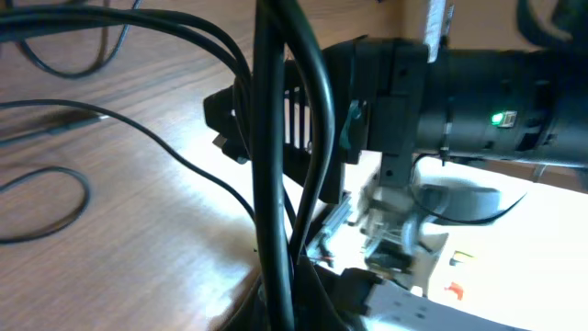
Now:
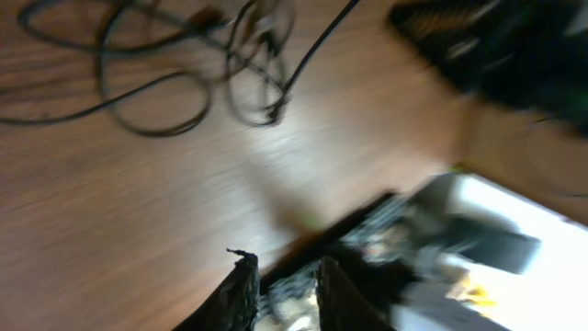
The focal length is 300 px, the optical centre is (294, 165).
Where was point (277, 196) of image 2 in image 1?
[212, 238]
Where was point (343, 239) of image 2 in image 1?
[304, 252]
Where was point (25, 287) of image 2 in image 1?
out of view
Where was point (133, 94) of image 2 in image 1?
out of view
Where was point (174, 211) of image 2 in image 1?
[88, 297]
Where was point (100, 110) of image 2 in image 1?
out of view
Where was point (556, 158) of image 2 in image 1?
hidden
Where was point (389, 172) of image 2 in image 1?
hidden
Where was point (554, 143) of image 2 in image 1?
hidden
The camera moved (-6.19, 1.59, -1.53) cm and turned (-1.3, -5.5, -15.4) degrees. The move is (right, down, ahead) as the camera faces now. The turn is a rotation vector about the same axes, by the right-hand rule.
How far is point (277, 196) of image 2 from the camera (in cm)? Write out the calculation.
Same point in image 1: (212, 238)
Lens distortion: small
Corrected for the turn = (212, 238) rotated by (1.3, 5.5, 15.4) degrees = (227, 209)
Disparity in x = 227 - 277 = -50 px
Pixels from centre = 227 - 294 = -67 px
Depth = (focal length * move right - pixels from centre * move ahead) / disparity = (300 * (-6.19) - (-67) * (-1.53)) / (-50) = (-1857 - 102.51) / (-50) = -1959.51 / (-50) = 39.2 cm
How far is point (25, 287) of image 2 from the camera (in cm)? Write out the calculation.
Same point in image 1: out of view, so can't triangulate
Depth ~ 24.0 cm
